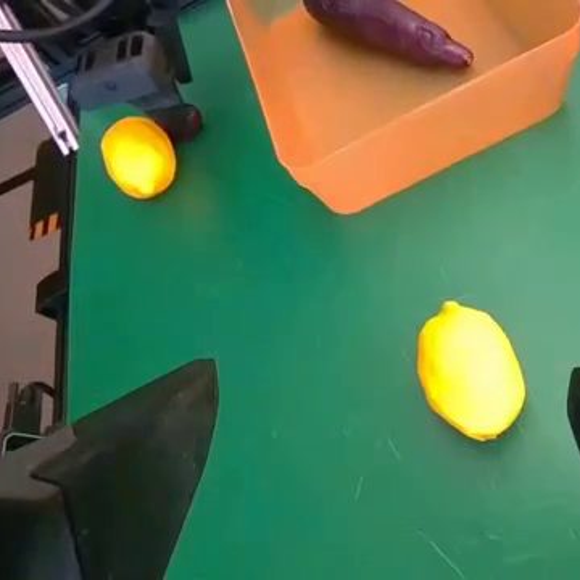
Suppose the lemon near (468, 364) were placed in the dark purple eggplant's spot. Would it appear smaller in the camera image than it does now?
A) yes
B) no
A)
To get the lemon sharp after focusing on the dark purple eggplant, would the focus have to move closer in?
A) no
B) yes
B)
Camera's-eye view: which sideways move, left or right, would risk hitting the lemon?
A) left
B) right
B)
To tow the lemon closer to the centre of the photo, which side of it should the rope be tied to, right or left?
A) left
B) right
A)
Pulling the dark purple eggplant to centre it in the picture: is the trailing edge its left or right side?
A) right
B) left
A)
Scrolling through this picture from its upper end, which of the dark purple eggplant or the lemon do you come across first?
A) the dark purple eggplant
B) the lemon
A)
